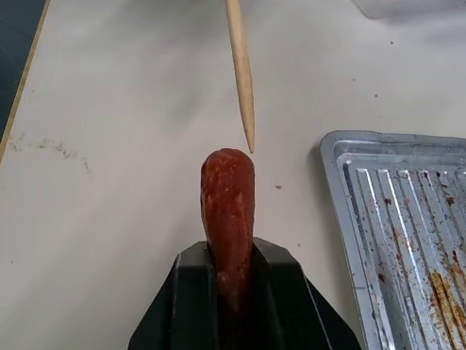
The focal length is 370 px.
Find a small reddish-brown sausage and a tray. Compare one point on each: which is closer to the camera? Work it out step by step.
Small reddish-brown sausage: at (228, 171), depth ~ 8.4 cm
Tray: at (427, 206), depth ~ 20.7 cm
Comparison: 8.4 < 20.7
Answer: small reddish-brown sausage
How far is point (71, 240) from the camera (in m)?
0.179
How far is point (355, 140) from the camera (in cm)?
21.2
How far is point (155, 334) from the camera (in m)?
0.066
